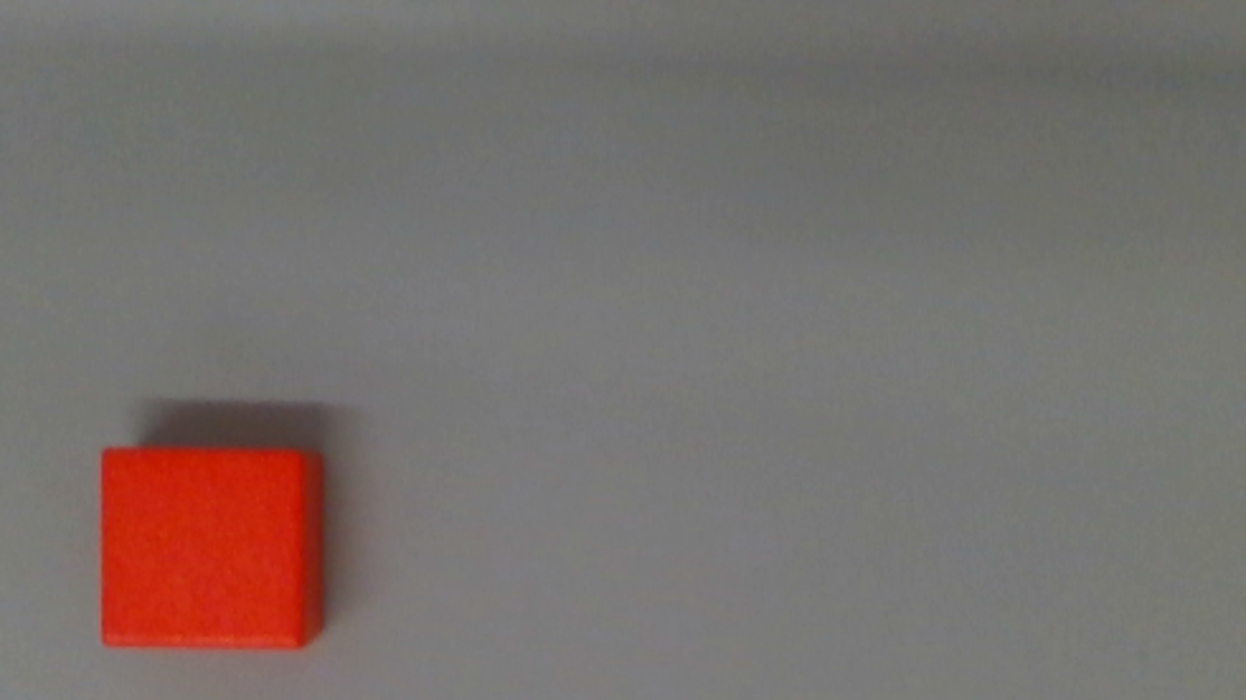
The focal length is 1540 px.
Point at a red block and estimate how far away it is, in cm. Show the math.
Pixel: (211, 531)
Edge pixels: (102, 549), (318, 549)
Apparent span = 318 − 102 = 216 px
Actual span ≈ 4.6 cm
Distance = focal length × actual span / apparent span = 1540 × 4.6 / 216 = 32.8 cm
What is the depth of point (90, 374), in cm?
36.2
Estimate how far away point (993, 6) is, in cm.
35.3
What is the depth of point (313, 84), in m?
0.358
